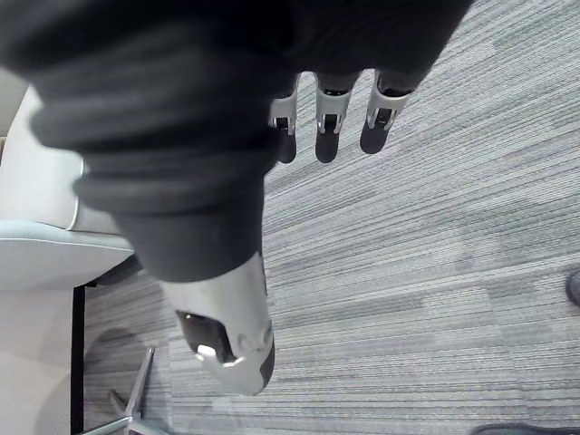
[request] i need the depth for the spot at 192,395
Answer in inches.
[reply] That's 31.9 in.
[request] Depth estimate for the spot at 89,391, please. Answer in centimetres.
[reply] Roughly 110.7 cm.
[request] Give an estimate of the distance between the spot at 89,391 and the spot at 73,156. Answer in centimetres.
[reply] It's about 95.2 cm.
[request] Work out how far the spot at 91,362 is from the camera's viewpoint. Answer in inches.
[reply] Approximately 45.0 in.
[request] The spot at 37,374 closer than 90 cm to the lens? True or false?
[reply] False
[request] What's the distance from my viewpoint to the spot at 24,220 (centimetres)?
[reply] The spot at 24,220 sits about 70.3 cm away.
